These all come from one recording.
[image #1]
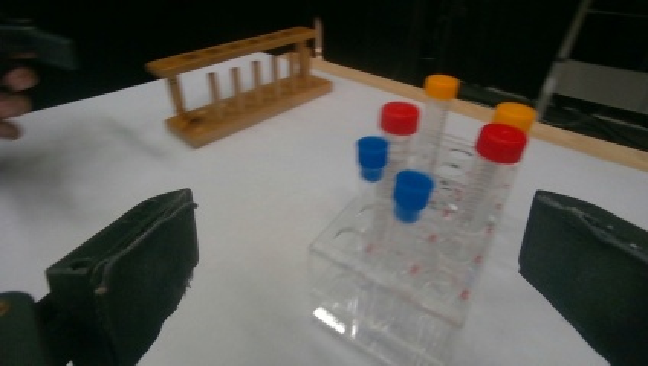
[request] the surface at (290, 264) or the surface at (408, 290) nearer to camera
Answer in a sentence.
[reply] The nearer to the camera, of the surface at (290, 264) and the surface at (408, 290), is the surface at (408, 290).
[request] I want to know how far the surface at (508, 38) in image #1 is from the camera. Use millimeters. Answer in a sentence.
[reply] The distance between the camera and the surface at (508, 38) in image #1 comes out to 1881 mm.
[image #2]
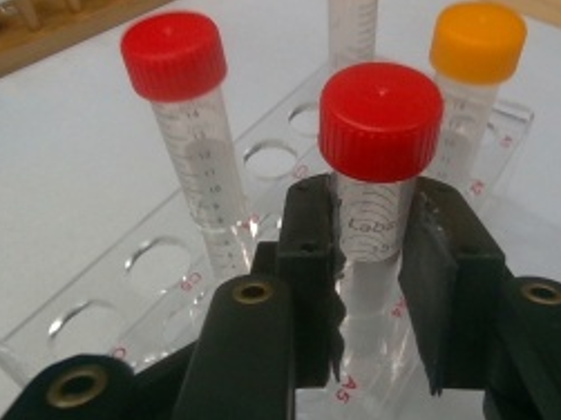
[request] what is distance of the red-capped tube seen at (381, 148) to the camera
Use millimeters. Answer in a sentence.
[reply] The camera is separated from the red-capped tube seen at (381, 148) by 62 mm.
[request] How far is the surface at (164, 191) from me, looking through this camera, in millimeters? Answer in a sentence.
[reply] From the viewpoint of this photo, the surface at (164, 191) is 249 mm away.
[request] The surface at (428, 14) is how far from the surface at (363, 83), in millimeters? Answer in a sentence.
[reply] The surface at (428, 14) lies at a distance from the surface at (363, 83) of about 314 mm.
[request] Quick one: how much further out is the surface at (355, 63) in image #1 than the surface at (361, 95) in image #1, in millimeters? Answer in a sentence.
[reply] The depth offset of the surface at (355, 63) in image #1 relative to the surface at (361, 95) in image #1 is 1101 mm.
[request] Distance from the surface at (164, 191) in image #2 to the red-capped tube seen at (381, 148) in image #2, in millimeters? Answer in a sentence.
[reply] The 3D distance between the red-capped tube seen at (381, 148) in image #2 and the surface at (164, 191) in image #2 comes to 200 mm.
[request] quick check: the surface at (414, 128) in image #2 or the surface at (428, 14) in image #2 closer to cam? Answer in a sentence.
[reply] Looking at the surface at (414, 128) in image #2 and the surface at (428, 14) in image #2, the camera sits closer to the surface at (414, 128) in image #2.
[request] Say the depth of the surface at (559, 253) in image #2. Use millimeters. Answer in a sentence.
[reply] The camera sees the surface at (559, 253) in image #2 at a depth of 203 mm.
